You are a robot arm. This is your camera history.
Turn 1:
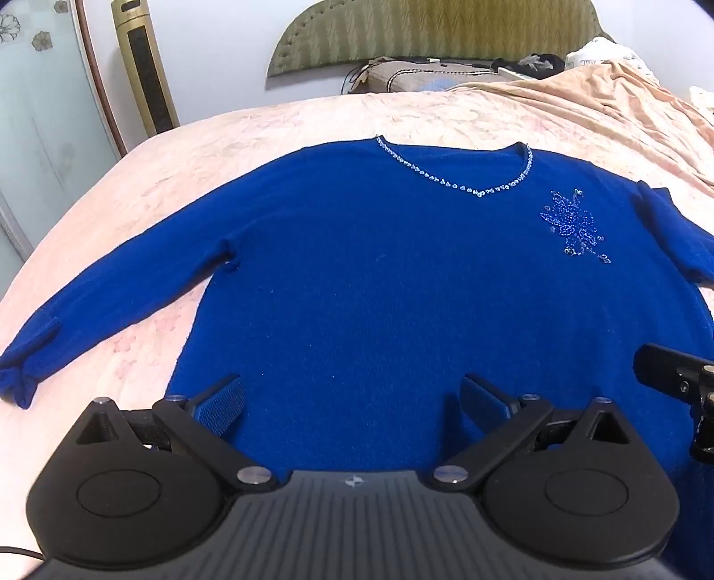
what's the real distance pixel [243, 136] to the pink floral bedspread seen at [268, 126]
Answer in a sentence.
A string stretched from pixel [243, 136] to the pink floral bedspread seen at [268, 126] would measure 5.1 cm.
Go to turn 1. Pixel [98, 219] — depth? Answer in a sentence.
Pixel [98, 219] sits 35.2 cm from the camera.
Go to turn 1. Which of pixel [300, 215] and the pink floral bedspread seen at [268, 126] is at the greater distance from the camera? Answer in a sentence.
For pixel [300, 215] versus the pink floral bedspread seen at [268, 126], the deeper object is the pink floral bedspread seen at [268, 126].
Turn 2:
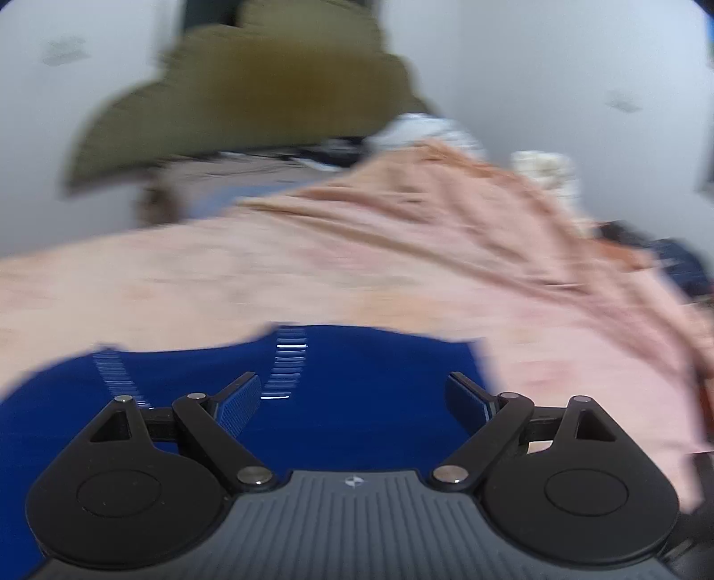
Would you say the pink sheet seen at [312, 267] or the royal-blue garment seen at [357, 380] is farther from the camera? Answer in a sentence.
Between the pink sheet seen at [312, 267] and the royal-blue garment seen at [357, 380], the one lying at greater depth is the pink sheet.
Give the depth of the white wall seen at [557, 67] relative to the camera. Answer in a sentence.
Relative to the camera, the white wall seen at [557, 67] sits at a depth of 130.5 cm.
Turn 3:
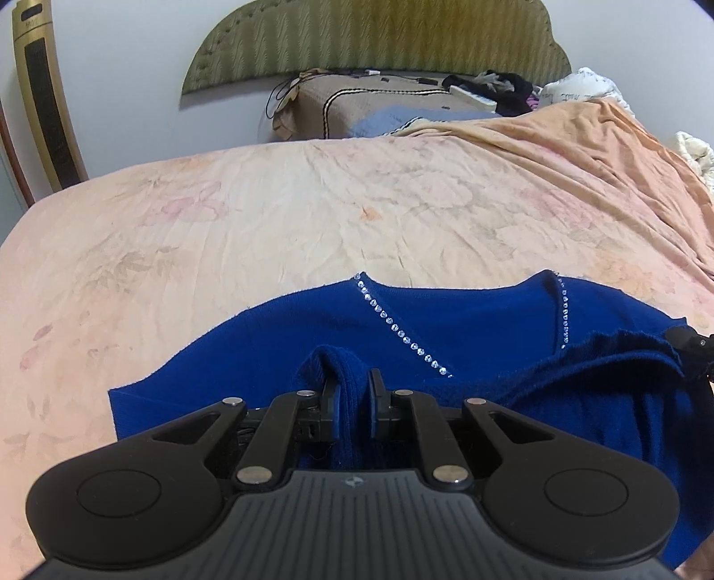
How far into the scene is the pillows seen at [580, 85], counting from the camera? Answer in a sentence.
The camera is separated from the pillows seen at [580, 85] by 51.0 cm.
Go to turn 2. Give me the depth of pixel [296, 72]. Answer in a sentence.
Pixel [296, 72] sits 117.1 cm from the camera.
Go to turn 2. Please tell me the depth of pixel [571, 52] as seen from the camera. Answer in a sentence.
The scene depth at pixel [571, 52] is 119.5 cm.
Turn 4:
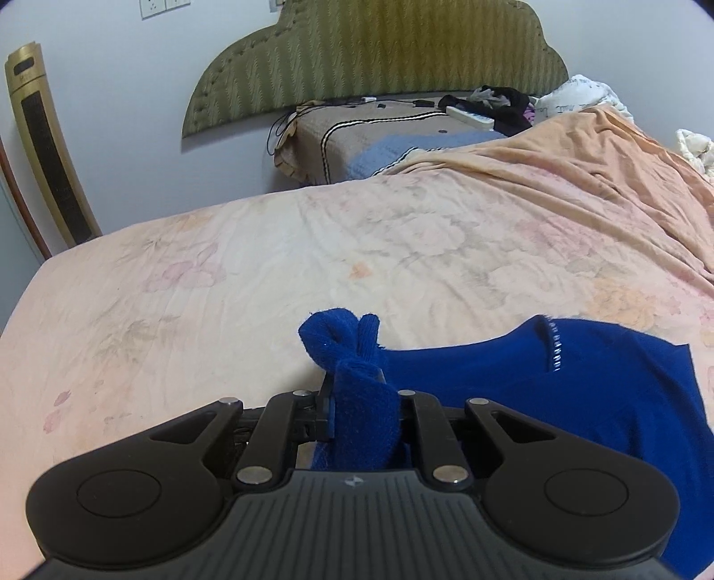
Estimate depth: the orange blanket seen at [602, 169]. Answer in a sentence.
From where the picture was taken, the orange blanket seen at [602, 169] is about 45.2 cm away.
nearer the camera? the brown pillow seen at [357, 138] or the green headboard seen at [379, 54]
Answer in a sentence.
In this photo, of the brown pillow seen at [357, 138] and the green headboard seen at [379, 54], the one closer to the camera is the brown pillow.
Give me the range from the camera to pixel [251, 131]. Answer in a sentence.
The camera sees pixel [251, 131] at a depth of 105.2 cm.
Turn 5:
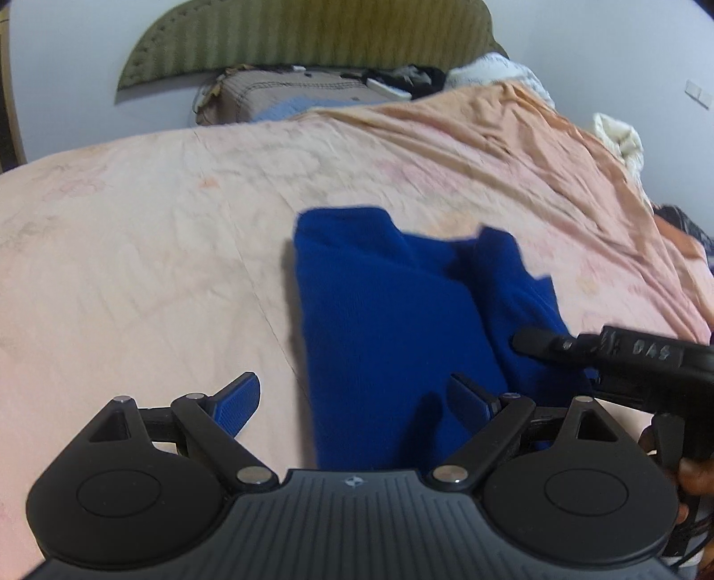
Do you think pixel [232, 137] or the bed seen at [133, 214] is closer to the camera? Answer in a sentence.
Of the bed seen at [133, 214] and pixel [232, 137], the one nearer the lens is the bed seen at [133, 214].
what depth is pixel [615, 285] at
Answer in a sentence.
In this image, the depth of pixel [615, 285] is roughly 32.6 cm.
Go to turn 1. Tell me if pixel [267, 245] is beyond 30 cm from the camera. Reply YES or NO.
NO.
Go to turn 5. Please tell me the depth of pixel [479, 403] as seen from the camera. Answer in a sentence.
The z-distance from the camera to pixel [479, 403] is 10.4 cm.
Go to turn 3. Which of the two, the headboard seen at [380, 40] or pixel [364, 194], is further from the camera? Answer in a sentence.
Out of the headboard seen at [380, 40] and pixel [364, 194], the one further from the camera is the headboard seen at [380, 40].
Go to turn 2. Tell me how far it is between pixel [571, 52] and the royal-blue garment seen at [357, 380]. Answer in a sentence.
A straight line from pixel [571, 52] to the royal-blue garment seen at [357, 380] would be 210.8 cm long.
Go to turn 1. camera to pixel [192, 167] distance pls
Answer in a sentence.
Measured from the camera, pixel [192, 167] is 40.9 cm away.
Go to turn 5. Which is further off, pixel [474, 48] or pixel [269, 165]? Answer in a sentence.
Checking pixel [474, 48] against pixel [269, 165], the farther from the camera turns out to be pixel [474, 48].
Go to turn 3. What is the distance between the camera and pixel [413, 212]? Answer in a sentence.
By my estimate, pixel [413, 212] is 33.9 cm from the camera.
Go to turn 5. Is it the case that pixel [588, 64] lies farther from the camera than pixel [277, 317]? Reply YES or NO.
YES.
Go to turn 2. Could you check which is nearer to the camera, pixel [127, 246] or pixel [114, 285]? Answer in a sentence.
Out of pixel [127, 246] and pixel [114, 285], closest to the camera is pixel [114, 285].
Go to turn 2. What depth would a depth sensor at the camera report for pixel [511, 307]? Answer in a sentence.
Measured from the camera, pixel [511, 307] is 39.6 cm away.
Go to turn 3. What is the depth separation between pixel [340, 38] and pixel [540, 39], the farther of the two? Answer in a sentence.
The distance from the camera to pixel [540, 39] exceeds that to pixel [340, 38] by 20.9 cm.
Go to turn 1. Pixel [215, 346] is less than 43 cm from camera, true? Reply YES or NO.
YES.
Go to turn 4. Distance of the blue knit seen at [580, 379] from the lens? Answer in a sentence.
The blue knit seen at [580, 379] is at a depth of 22.8 cm.
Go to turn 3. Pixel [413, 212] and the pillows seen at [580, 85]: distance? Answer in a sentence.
The pillows seen at [580, 85] lie at a distance from pixel [413, 212] of about 61.8 cm.
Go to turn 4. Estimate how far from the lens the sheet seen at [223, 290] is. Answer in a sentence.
The sheet seen at [223, 290] lies at roughly 33.3 cm from the camera.
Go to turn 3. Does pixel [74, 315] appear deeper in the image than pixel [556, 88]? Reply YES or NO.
NO.
